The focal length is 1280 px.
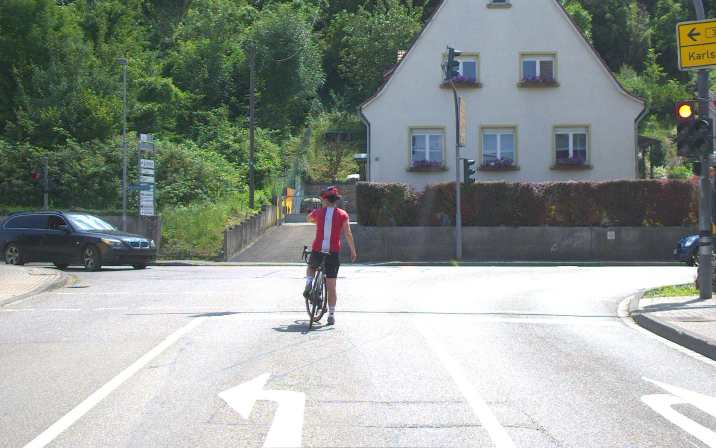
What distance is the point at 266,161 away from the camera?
5656cm

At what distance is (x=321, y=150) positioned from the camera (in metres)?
65.3

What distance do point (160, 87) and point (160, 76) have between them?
515mm

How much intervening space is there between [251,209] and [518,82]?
10.7 metres

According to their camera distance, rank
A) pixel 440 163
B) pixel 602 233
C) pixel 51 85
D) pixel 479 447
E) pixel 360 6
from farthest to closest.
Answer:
pixel 360 6
pixel 51 85
pixel 440 163
pixel 602 233
pixel 479 447

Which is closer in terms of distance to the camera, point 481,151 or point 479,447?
point 479,447

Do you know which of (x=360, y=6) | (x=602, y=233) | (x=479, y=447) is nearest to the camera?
(x=479, y=447)

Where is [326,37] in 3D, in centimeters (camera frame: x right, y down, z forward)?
(-172, -1049, 7414)

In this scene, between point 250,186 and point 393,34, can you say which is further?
point 393,34

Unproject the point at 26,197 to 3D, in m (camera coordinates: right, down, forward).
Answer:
(-11.35, -0.76, 44.00)

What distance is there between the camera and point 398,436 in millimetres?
8138

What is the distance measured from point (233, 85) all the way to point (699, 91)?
996 inches

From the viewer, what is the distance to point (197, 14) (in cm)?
7661

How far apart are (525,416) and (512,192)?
103 feet

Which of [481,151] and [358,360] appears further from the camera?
[481,151]

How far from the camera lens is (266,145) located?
59.7 metres

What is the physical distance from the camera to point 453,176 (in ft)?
151

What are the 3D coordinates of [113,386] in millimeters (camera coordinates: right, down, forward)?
(-1917, 1309, 10104)

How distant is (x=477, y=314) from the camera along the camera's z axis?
17.0 meters

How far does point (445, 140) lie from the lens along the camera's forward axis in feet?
152

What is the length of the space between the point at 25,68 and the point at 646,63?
3707cm

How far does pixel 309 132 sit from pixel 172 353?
5929cm

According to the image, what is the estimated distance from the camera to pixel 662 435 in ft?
27.7
